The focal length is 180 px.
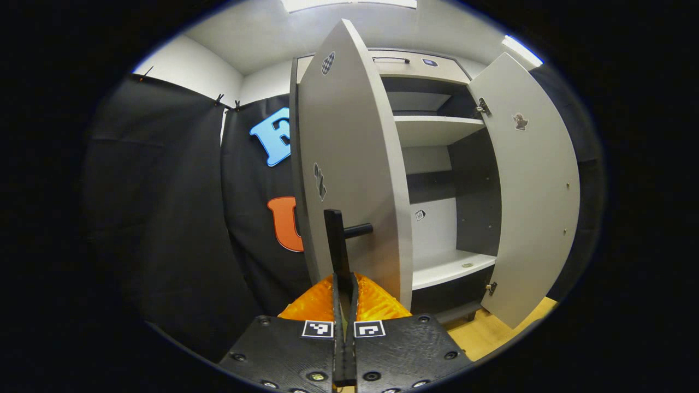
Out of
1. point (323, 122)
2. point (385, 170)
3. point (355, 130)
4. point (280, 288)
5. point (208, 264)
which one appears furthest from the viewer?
point (280, 288)

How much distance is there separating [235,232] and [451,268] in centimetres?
93.5

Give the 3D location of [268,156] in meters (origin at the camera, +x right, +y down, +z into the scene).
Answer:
(-0.384, -0.234, 0.771)

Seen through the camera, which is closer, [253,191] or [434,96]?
[434,96]

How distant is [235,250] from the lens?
0.751 metres

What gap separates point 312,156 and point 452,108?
1.615 ft

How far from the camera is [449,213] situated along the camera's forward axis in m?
0.551

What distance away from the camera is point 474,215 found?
43.3 centimetres

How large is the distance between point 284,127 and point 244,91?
35.16 inches

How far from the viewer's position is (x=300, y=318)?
0.239ft

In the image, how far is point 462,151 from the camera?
0.449 m

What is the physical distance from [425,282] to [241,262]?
0.874 meters

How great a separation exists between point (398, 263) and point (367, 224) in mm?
45

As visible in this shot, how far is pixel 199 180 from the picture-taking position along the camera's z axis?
603 millimetres

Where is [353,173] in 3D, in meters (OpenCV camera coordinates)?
(0.006, -0.026, 0.159)

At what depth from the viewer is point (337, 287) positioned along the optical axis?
0.112 meters

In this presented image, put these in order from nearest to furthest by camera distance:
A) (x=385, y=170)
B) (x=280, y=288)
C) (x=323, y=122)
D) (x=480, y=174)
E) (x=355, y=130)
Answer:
(x=385, y=170) < (x=355, y=130) < (x=323, y=122) < (x=480, y=174) < (x=280, y=288)

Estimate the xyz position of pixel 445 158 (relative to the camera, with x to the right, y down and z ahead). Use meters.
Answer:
(0.354, -0.168, 0.543)

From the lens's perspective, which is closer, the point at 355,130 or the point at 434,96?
the point at 355,130

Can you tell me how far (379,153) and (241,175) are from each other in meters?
0.856

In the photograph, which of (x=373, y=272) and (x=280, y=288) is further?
(x=280, y=288)

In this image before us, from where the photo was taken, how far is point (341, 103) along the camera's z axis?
163mm

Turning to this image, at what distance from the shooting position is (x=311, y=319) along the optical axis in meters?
0.073
